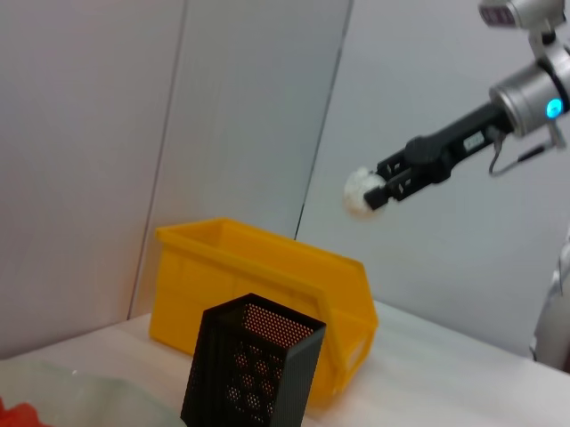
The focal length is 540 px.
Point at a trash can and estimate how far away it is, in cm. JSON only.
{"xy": [258, 284], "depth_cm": 50.7}
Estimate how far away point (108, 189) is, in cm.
52.2
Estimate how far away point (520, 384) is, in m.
0.687
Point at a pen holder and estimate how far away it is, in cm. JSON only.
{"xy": [254, 365], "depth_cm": 37.5}
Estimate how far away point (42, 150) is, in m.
0.447
